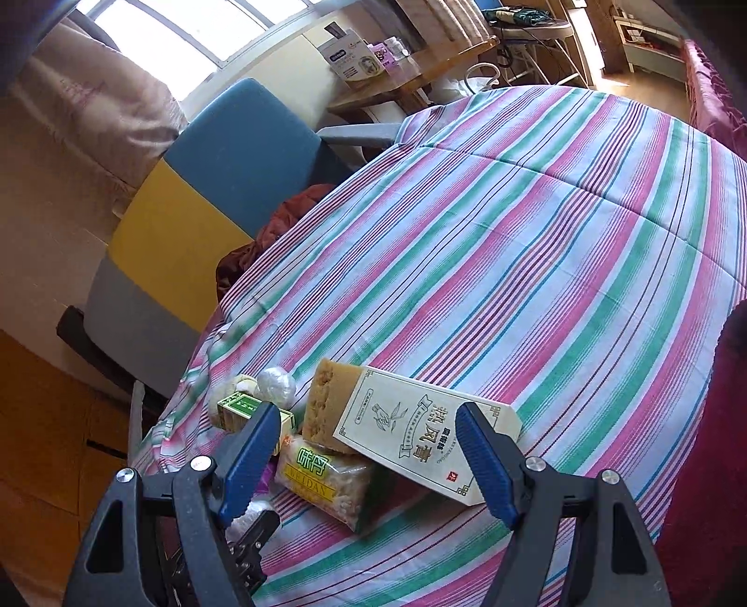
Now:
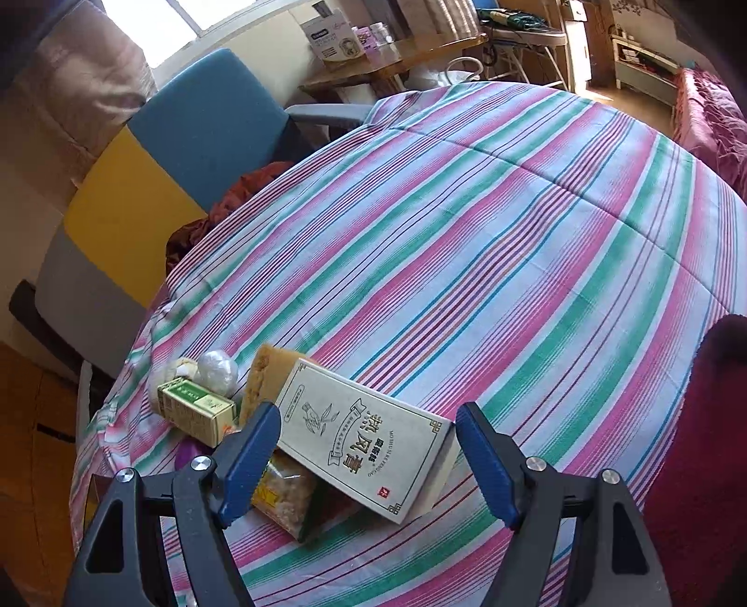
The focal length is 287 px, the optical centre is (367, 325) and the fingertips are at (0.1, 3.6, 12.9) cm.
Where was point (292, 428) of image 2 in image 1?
[363, 428]
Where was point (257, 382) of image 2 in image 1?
[322, 394]
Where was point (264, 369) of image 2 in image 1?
[328, 383]
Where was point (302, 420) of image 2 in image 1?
[372, 420]
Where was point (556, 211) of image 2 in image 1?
[581, 215]
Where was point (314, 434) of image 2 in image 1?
[385, 431]
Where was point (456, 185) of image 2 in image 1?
[487, 198]
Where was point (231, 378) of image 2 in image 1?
[290, 392]
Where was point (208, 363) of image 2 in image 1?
[267, 379]
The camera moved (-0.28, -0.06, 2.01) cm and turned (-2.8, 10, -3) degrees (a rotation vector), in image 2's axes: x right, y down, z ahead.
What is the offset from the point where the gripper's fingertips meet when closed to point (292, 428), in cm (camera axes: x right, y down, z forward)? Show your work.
In image 1: (363, 428)
Lens distortion: too large to triangulate
Estimated depth ≈ 14.7 cm
Right of the camera ≈ -4.1 cm
Down from the camera ≈ 5.7 cm
Offset = (right, down, depth) - fingertips = (-4.1, 5.7, 14.7) - (0.1, 3.6, 12.9) = (-4.2, 2.1, 1.8) cm
Would closing now pinch that exact spot? no
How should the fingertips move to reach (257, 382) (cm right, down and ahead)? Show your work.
In image 1: (322, 394)
Lens distortion: small
Without the rotation = (322, 394) rotated by (2.8, -10, 3) degrees = (266, 378)
Shift in x = 266 - 257 = 9 px, too small to triangulate
Estimated depth ≈ 18.8 cm
Right of the camera ≈ -7.7 cm
Down from the camera ≈ 4.0 cm
Offset = (right, down, depth) - fingertips = (-7.7, 4.0, 18.8) - (0.1, 3.6, 12.9) = (-7.8, 0.4, 5.9) cm
Would closing now pinch that exact spot? no
